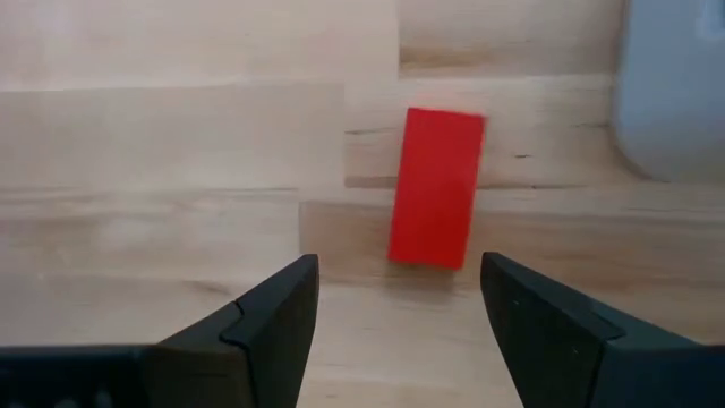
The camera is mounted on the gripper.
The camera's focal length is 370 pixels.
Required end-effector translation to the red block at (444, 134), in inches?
0.7 right; 1.2 up; 1.8 forward
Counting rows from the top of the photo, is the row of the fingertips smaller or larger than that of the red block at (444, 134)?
larger
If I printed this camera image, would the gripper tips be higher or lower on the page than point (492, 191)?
lower
